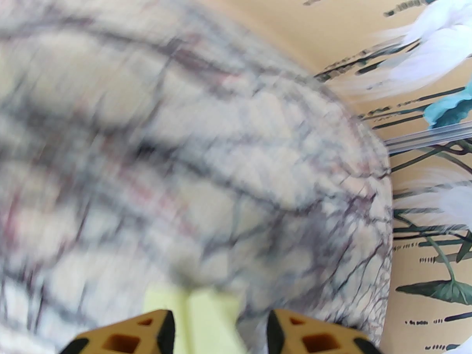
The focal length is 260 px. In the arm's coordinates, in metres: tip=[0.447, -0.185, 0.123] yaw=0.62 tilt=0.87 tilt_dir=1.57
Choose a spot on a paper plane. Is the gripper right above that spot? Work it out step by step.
Paper plane: pixel (207, 343)
Where the gripper would land: (123, 275)
Gap right in the picture: about 0.077 m
Gap up in the picture: about -0.072 m
Picture right, in the arm's axes = (cos(yaw), sin(yaw)) = (cos(0.62), sin(0.62)) = (0.814, 0.581)
Picture up, in the arm's axes = (-sin(yaw), cos(yaw)) = (-0.581, 0.814)
Move = gap right * picture right + gap up * picture up = 0.077 * (0.814, 0.581) + (-0.072) * (-0.581, 0.814) = (0.105, -0.014) m
Target = tip + move = (0.447, -0.185) + (0.105, -0.014) = (0.552, -0.199) m
Distance to move = sqrt(0.105^2 + (-0.014)^2) = 0.106 m
Lined up (within 0.02 m)? 0.106 >= 0.02, so no
